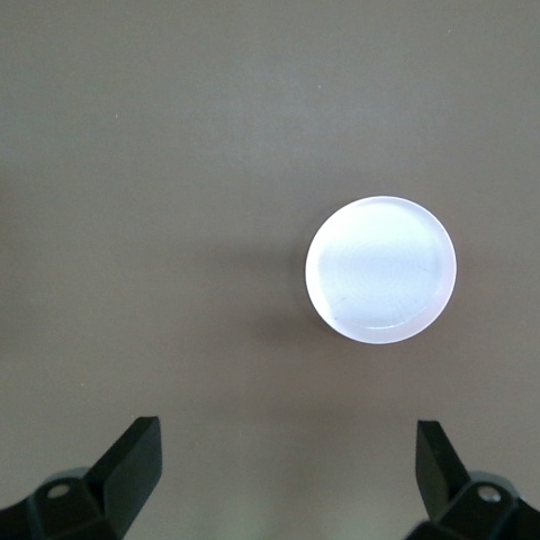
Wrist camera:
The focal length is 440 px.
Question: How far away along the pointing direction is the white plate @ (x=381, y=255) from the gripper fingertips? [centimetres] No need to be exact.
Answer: about 39 centimetres

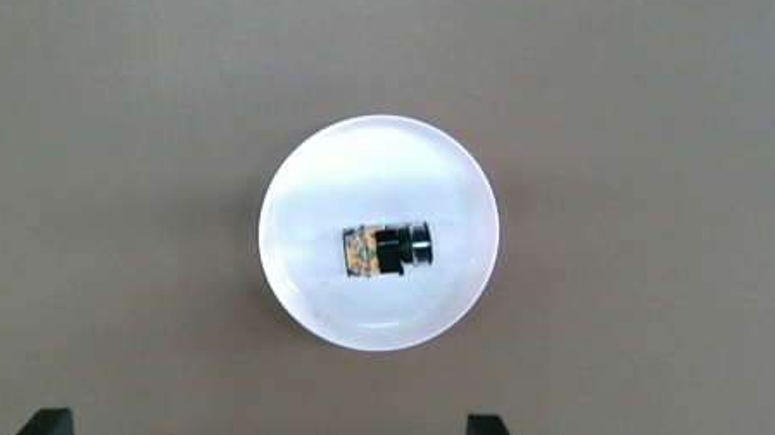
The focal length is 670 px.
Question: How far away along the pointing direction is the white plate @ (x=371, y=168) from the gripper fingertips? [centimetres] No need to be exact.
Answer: about 36 centimetres

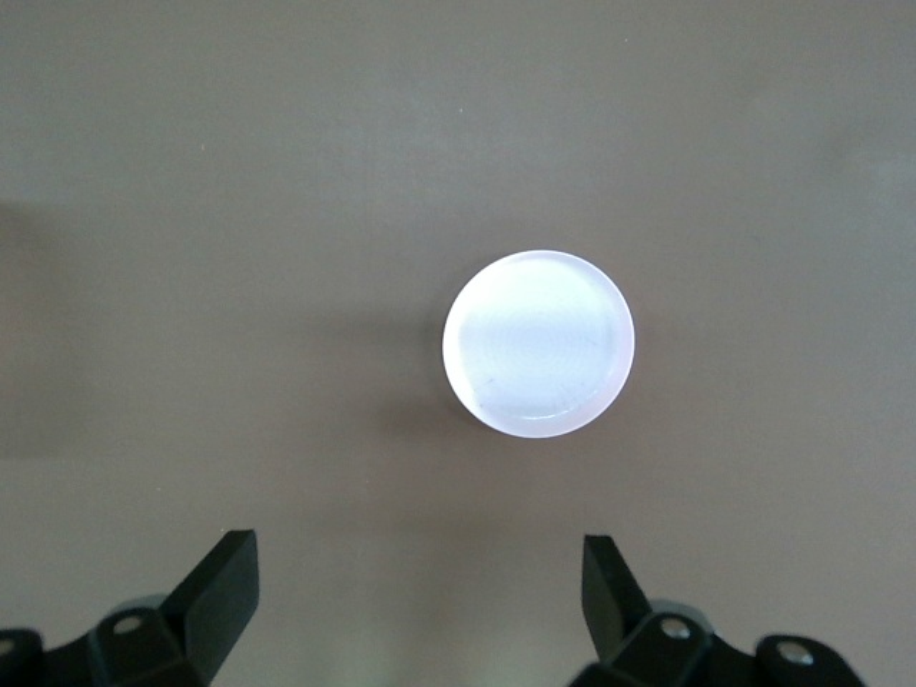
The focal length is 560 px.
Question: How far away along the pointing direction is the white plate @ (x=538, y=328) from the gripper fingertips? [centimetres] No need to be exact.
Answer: about 39 centimetres

